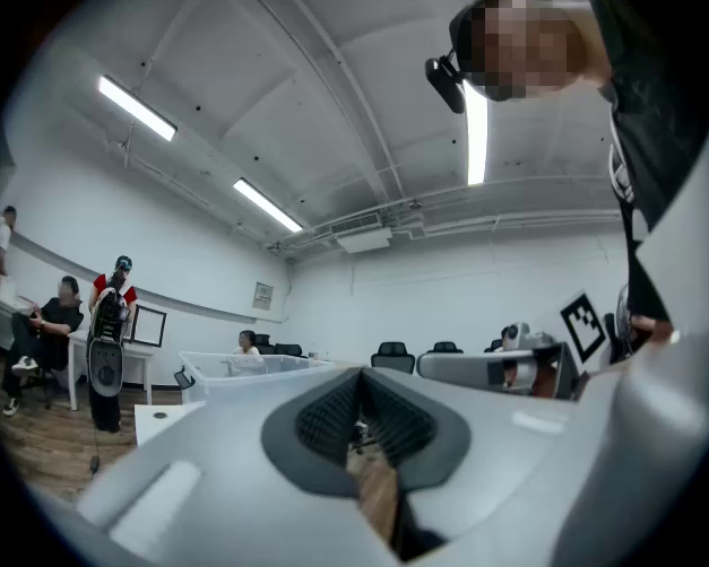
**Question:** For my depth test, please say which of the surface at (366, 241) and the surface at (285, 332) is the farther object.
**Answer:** The surface at (285, 332).

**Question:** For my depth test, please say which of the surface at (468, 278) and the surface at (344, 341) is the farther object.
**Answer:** The surface at (344, 341).

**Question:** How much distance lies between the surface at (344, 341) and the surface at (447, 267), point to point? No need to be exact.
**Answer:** Approximately 2.2 m.

